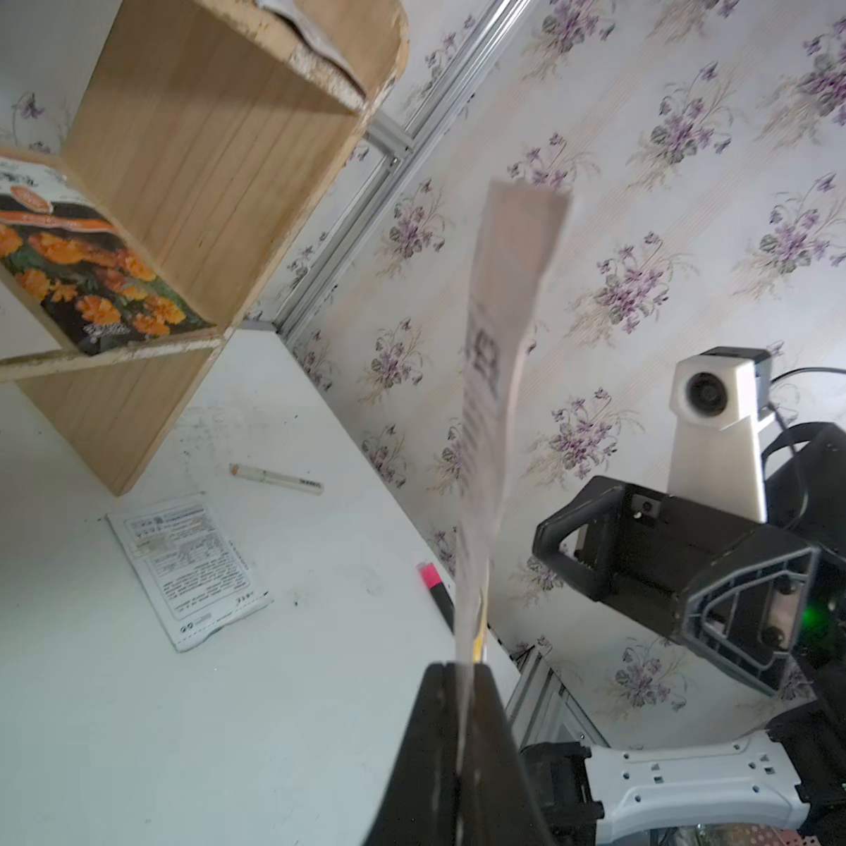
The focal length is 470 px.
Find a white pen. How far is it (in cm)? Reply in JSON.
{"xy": [240, 471], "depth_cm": 60.6}
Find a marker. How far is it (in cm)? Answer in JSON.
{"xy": [428, 571], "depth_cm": 73.7}
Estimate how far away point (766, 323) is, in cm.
68.6
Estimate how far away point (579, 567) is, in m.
0.272
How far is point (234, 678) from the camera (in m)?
0.445
